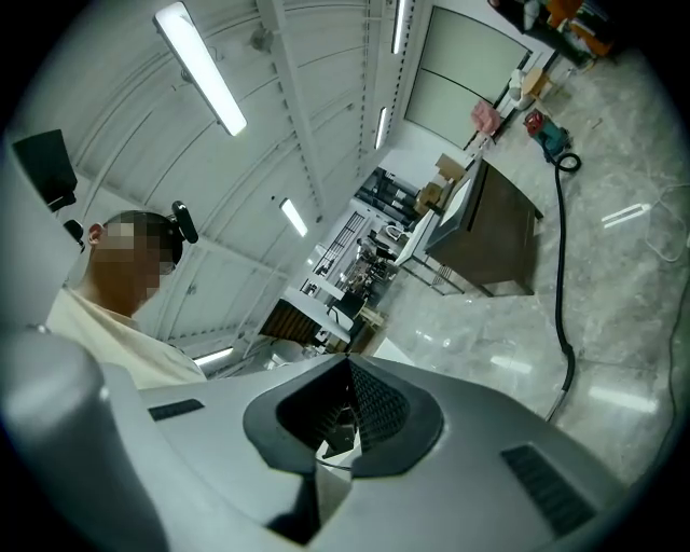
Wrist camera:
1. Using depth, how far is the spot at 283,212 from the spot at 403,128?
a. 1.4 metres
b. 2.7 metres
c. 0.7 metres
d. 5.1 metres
d. 5.1 metres
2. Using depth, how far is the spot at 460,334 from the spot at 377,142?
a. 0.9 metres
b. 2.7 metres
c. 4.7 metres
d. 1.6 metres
c. 4.7 metres
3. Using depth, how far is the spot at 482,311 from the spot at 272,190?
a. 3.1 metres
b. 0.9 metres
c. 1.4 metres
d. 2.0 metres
a. 3.1 metres
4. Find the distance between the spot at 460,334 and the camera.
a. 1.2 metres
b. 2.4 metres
a. 1.2 metres
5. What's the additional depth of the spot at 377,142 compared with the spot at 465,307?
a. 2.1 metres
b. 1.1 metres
a. 2.1 metres
